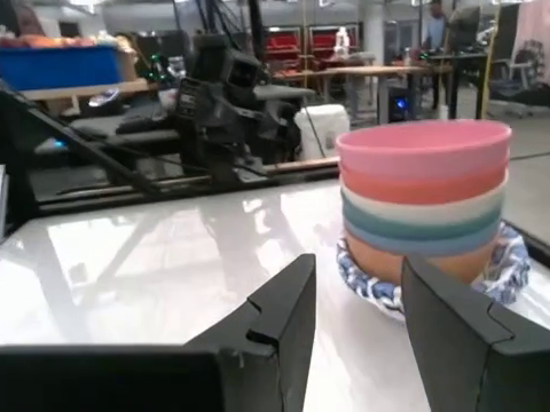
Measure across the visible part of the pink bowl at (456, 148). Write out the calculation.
Real size ~ 13.0 cm
Edge pixels: (338, 149), (508, 149)
Size in pixels = 508 - 338 = 170 px
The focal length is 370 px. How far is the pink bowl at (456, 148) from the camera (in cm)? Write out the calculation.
Depth = focal length * real size / size in pixels = 370 * 13.0 / 170 = 28.3 cm
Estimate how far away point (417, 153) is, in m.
0.259
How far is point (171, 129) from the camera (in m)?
1.149
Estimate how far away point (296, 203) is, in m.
0.712
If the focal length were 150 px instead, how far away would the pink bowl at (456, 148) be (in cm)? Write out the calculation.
Depth = focal length * real size / size in pixels = 150 * 13.0 / 170 = 11.5 cm
